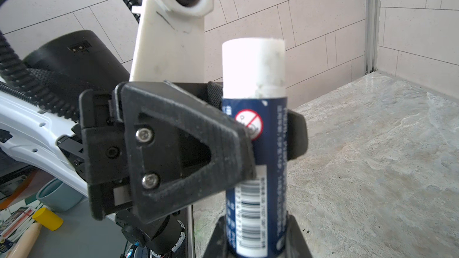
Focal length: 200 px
Q1. what in-plane offset gets the end effector aligned with the blue glue stick in the wrist cam view
A1. 0 millimetres to the left, 50 millimetres up.

